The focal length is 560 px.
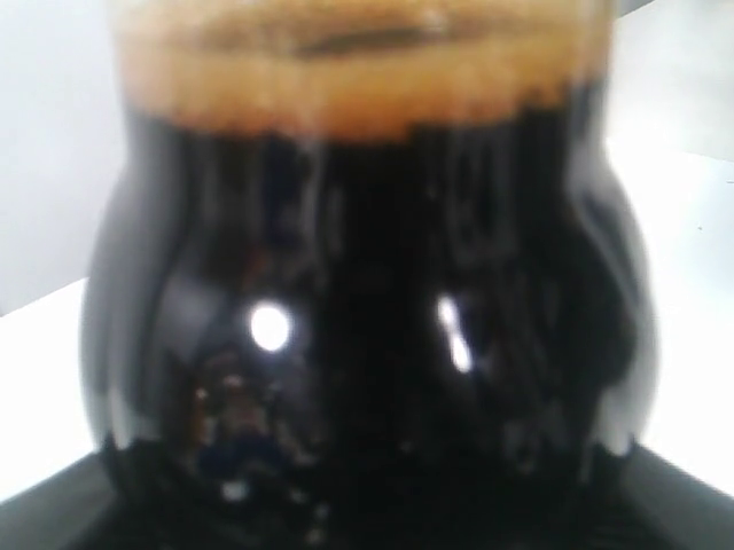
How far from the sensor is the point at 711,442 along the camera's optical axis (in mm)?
296

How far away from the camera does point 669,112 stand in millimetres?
705

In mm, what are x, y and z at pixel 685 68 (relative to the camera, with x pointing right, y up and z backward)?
(482, 273, -858)

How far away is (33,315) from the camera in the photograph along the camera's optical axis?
42.0 centimetres

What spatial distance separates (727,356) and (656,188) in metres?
0.231

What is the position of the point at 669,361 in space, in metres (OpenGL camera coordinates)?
(0.183, -0.067, -0.344)

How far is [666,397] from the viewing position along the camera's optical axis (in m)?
0.322

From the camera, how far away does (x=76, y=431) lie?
1.084 ft

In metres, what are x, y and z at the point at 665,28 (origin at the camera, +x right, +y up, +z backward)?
(0.519, 0.383, -0.986)

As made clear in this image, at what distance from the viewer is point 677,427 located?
0.304 m

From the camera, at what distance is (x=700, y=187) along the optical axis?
1.729 ft

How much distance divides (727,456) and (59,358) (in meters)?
0.401

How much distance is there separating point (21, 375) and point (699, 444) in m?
0.403

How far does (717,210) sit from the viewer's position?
19.31 inches

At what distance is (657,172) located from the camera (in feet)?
1.834

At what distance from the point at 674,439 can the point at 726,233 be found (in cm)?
23.3
